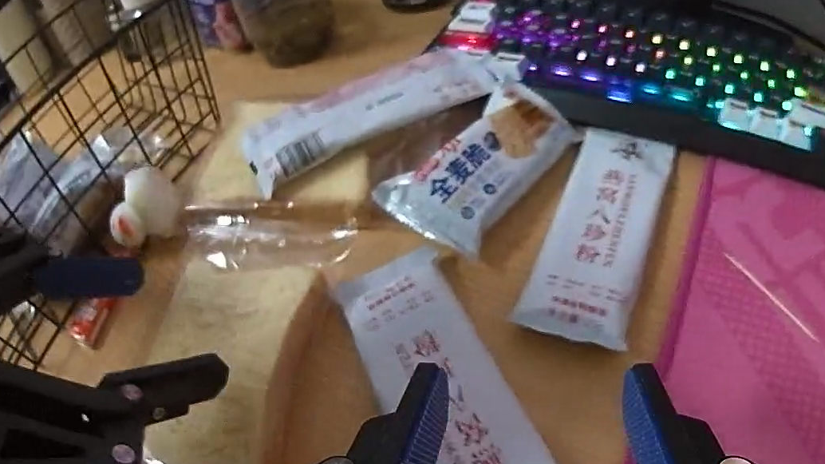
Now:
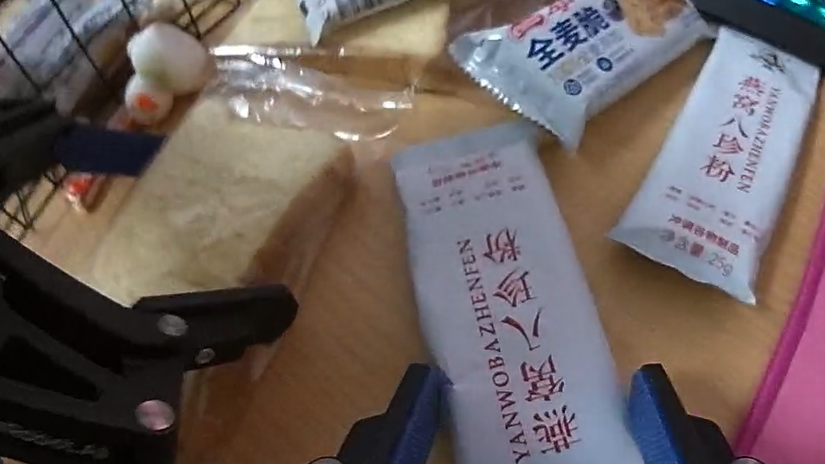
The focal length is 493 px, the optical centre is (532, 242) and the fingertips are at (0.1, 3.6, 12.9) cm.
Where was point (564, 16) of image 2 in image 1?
[454, 156]
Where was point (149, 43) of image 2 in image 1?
[129, 184]
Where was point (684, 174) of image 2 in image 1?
[560, 263]
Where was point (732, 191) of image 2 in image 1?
[598, 268]
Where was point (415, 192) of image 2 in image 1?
[359, 316]
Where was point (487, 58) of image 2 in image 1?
[401, 199]
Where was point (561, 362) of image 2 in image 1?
[483, 416]
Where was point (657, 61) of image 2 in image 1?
[533, 175]
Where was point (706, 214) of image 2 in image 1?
[578, 290]
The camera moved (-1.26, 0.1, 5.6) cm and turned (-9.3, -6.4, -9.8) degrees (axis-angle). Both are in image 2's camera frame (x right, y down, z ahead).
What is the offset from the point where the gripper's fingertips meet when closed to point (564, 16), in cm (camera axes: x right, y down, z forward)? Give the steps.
Same point in image 1: (454, 156)
Lens distortion: too large to triangulate
Depth: about 16.4 cm
Right of the camera: about 1.2 cm
Down from the camera: about -8.1 cm
Offset = (right, down, depth) - fingertips = (1.2, -8.1, 16.4) - (0.1, 3.6, 12.9) = (1.1, -11.7, 3.5) cm
Between the fingers? no
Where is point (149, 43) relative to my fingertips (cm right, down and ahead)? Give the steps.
Same point in image 1: (129, 184)
Lens distortion: noticeable, but triangulation still works here
Without the rotation = (129, 184) rotated by (9.3, 6.4, 9.8) degrees = (220, 47)
Parallax in x = 220 - 149 = 71 px
Pixels from centre = 220 - 532 = -312 px
Depth = (focal length * move right - pixels from centre * move ahead) / parallax = (493 * (-1.26) - (-312) * 5.6) / 71 = (-621.18 - (-1747.2)) / 71 = 1126.02 / 71 = 15.9 cm
Right of the camera: about -17.3 cm
Down from the camera: about -9.0 cm
Offset = (right, down, depth) - fingertips = (-17.3, -9.0, 15.9) - (0.1, 3.6, 12.9) = (-17.4, -12.6, 3.0) cm
Between the fingers? no
